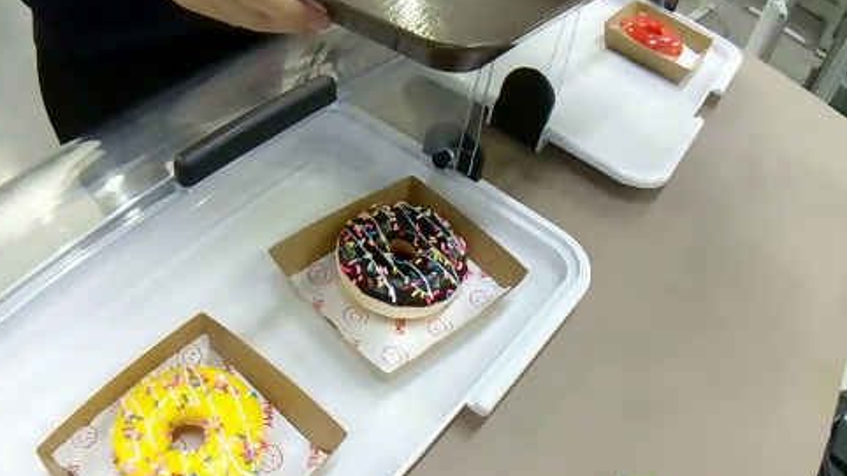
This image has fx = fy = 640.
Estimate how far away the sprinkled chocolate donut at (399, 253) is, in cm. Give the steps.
Actual size ≈ 9.2 cm
Edge pixels: (361, 213), (444, 306)
Size in pixels = √((444 - 361)² + (306 - 213)²) = 125 px
Depth = focal length · actual size / size in pixels = 640 · 9.2 / 125 = 47.1 cm
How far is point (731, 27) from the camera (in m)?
2.800
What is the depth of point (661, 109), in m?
0.684
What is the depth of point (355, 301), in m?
0.450
